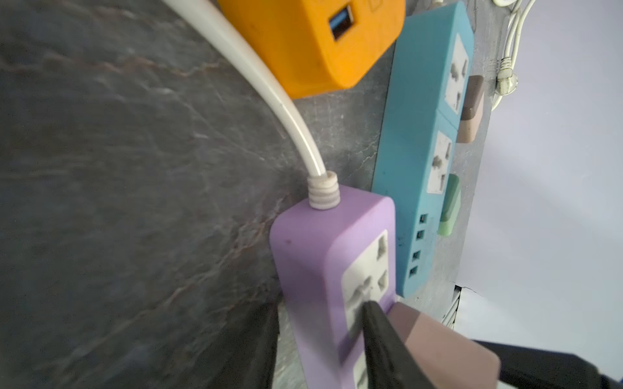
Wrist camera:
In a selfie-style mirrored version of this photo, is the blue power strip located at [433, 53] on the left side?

yes

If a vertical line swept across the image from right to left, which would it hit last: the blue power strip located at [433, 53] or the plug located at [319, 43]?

the plug

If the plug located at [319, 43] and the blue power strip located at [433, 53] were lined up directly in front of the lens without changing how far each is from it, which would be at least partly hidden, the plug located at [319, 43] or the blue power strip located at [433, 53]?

the blue power strip

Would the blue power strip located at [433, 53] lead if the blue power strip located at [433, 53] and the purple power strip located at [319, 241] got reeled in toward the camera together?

no

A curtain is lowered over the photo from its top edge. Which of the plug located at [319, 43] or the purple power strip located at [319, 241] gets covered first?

the plug

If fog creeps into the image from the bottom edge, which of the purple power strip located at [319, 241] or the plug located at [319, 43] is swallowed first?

the purple power strip

